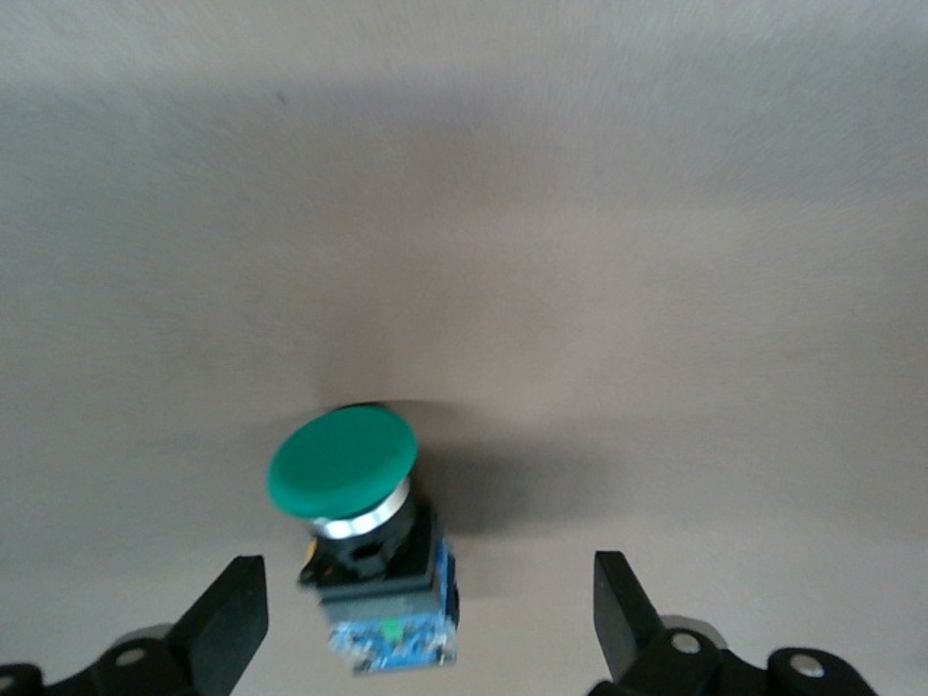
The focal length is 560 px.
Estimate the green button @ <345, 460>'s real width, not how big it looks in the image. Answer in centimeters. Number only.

4

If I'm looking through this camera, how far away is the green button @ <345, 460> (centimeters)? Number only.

14

